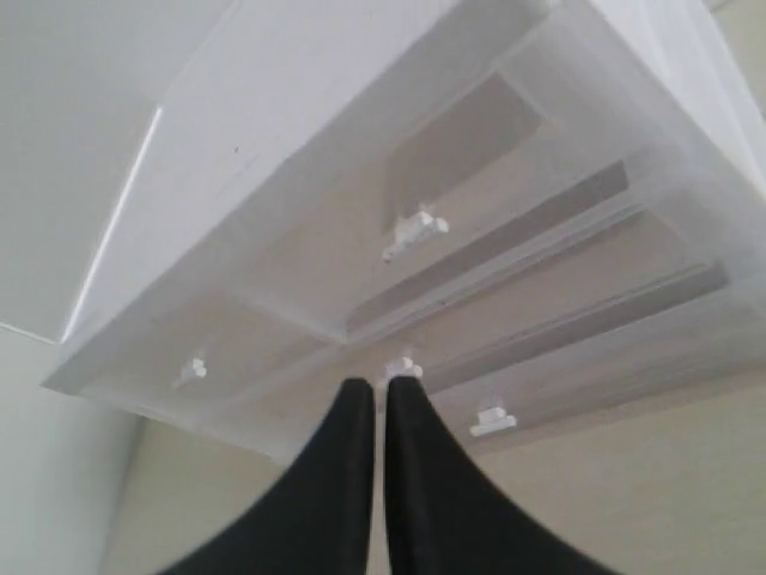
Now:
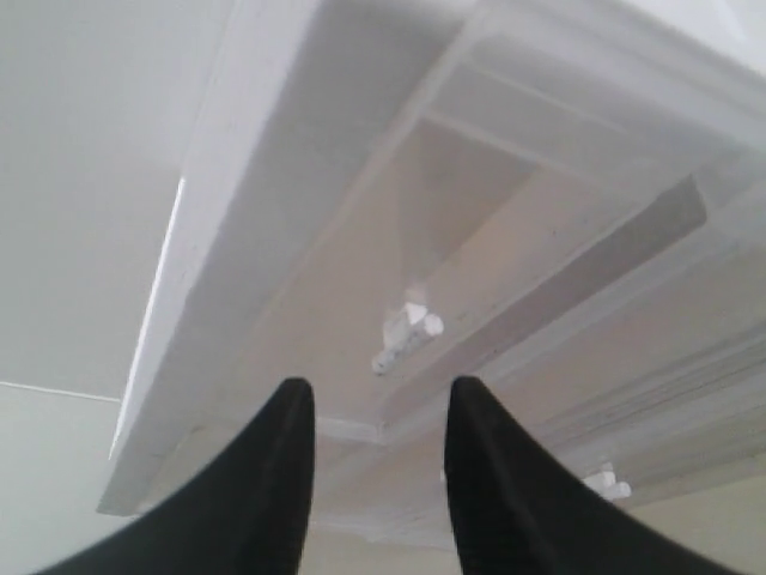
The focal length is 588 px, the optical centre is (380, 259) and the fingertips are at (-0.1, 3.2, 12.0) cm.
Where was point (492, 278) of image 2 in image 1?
[487, 204]
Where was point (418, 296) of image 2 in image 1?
[428, 209]
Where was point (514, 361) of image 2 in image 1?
[481, 274]
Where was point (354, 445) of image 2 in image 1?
[325, 340]
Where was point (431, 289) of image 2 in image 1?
[438, 207]
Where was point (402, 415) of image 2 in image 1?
[366, 322]
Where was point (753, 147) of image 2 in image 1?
[664, 144]
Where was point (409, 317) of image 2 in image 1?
[422, 219]
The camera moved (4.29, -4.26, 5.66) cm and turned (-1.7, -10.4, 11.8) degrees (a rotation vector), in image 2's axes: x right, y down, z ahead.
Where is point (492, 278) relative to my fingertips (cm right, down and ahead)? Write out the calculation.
Same point in image 1: (487, 204)
Lens distortion: small
Corrected for the turn = (487, 204) rotated by (1.7, 10.4, -11.8) degrees = (586, 150)
Parallax in y = 150 − 278 = -128 px
Pixels from centre = 150 − 259 = -109 px
Depth = (focal length × move down − pixels from centre × move ahead) / parallax = (588 × (-4.26) − (-109) × 5.66) / (-128) = (-2504.88 − (-616.94)) / (-128) = -1887.94 / (-128) = 14.7 cm
Right of the camera = (x − centre x) × depth / focal length = (492 − 380) × 14.7 / 588 = 2.8 cm
Down from the camera = (y − centre y) × depth / focal length = (278 − 259) × 14.7 / 588 = 0.5 cm
From the fingertips = (right, down, depth) − fingertips = (2.8, 0.5, 14.7) − (-0.1, 3.2, 12.0) = (2.9, -2.7, 2.7) cm
Would the fingertips close on that exact spot? no
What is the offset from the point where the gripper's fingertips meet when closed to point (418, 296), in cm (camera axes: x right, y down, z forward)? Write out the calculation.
Same point in image 1: (428, 209)
Lens distortion: small
Corrected for the turn = (428, 209) rotated by (1.7, 10.4, -11.8) degrees = (524, 169)
Parallax in y = 169 − 296 = -127 px
Pixels from centre = 169 − 259 = -90 px
Depth = (focal length × move down − pixels from centre × move ahead) / parallax = (588 × (-4.26) − (-90) × 5.66) / (-127) = (-2504.88 − (-509.4)) / (-127) = -1995.48 / (-127) = 15.7 cm
Right of the camera = (x − centre x) × depth / focal length = (418 − 380) × 15.7 / 588 = 1.0 cm
Down from the camera = (y − centre y) × depth / focal length = (296 − 259) × 15.7 / 588 = 1.0 cm
From the fingertips = (right, down, depth) − fingertips = (1.0, 1.0, 15.7) − (-0.1, 3.2, 12.0) = (1.1, -2.2, 3.7) cm
Would the fingertips close on that exact spot? no
